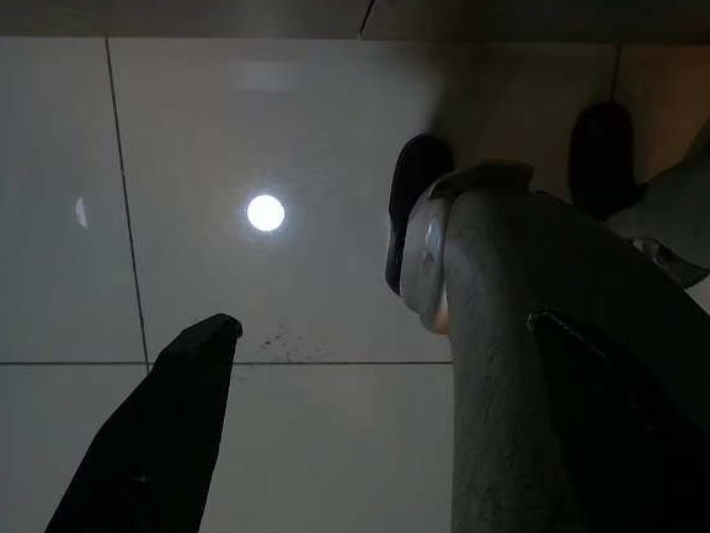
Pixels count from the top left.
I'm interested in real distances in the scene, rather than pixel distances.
If I drew a straight line from pixel (245, 171) to pixel (96, 355), how long would it be? Answer: About 299 millimetres.
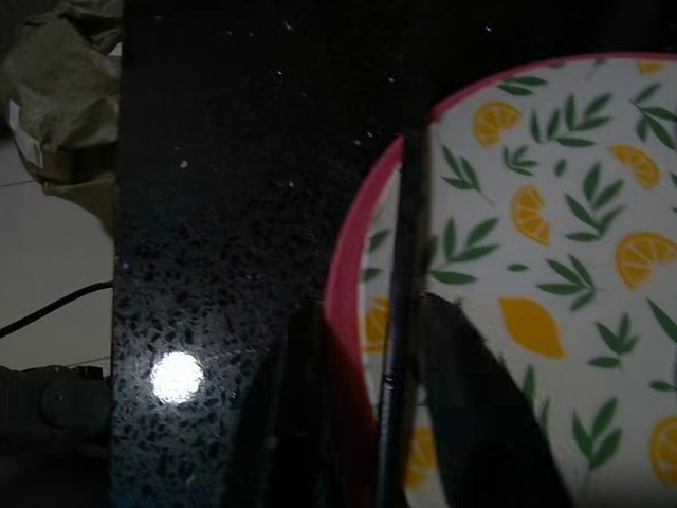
If I drew a straight line from pixel (510, 348) to pixel (112, 450), how long would it be? Answer: About 127 millimetres.
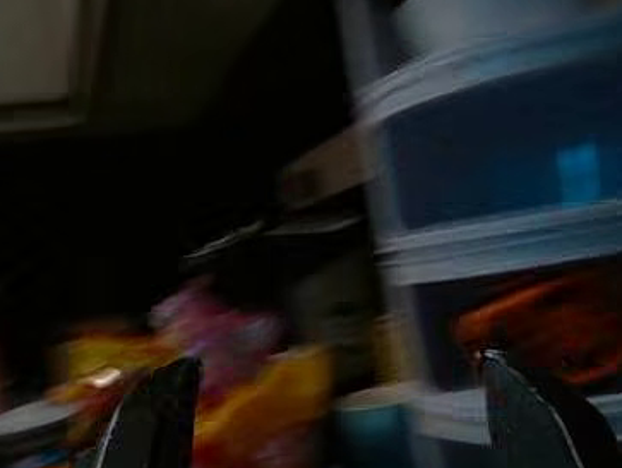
If I drew a straight line from pixel (211, 462) to pixel (83, 11), how long would it be? Answer: About 653 millimetres.
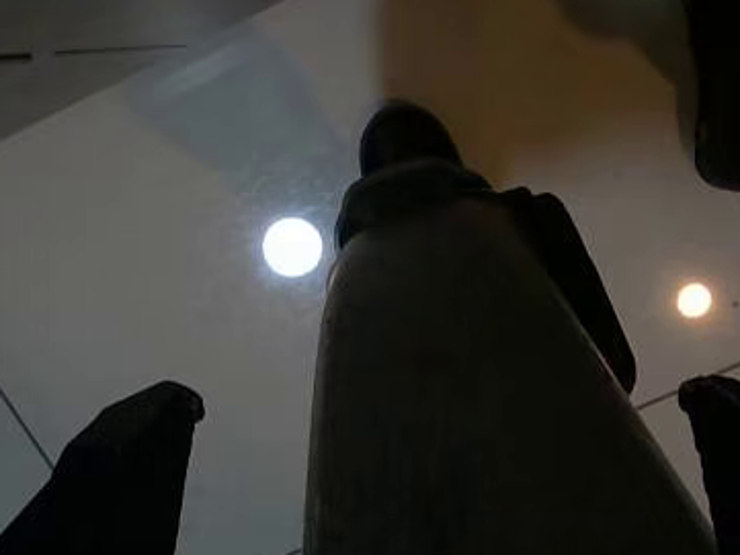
If I drew a straight line from pixel (46, 218) to pixel (384, 519), how long would it be? Answer: About 508 millimetres.
